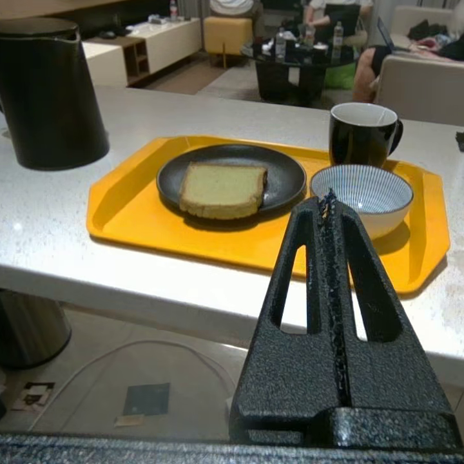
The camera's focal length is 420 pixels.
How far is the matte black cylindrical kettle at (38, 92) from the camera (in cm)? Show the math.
Actual span ≈ 12.5 cm
Endpoints: (0, 103), (90, 79)
Span in pixels = √((90 − 0)² + (103 − 79)²) = 93 px
Distance = focal length × actual span / span in pixels = 420 × 12.5 / 93 = 56.5 cm
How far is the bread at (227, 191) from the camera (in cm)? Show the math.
Actual span ≈ 10.2 cm
Endpoints: (180, 188), (262, 194)
Span in pixels = √((262 − 180)² + (194 − 188)²) = 82 px
Distance = focal length × actual span / span in pixels = 420 × 10.2 / 82 = 52.2 cm
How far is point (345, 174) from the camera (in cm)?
51.1
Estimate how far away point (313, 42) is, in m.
3.16
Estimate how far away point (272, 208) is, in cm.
51.0
